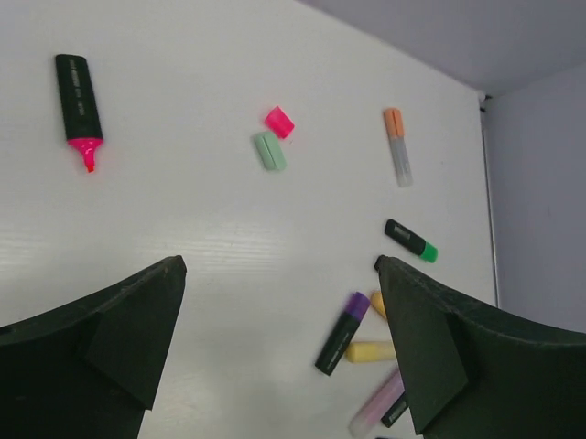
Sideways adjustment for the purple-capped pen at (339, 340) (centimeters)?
Best guess: 5.7 centimeters right.
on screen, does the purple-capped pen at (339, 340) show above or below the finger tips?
In the photo, the purple-capped pen at (339, 340) is below the finger tips.
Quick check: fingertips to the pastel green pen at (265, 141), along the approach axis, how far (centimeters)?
About 23.6 centimeters.
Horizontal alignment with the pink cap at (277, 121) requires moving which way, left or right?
Left.
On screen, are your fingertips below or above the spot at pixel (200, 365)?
In the frame, the fingertips are above the spot at pixel (200, 365).
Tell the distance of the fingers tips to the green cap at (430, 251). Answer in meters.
It measures 0.441 meters.
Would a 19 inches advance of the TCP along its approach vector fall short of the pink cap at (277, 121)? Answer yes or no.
no
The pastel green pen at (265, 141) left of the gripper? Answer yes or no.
yes
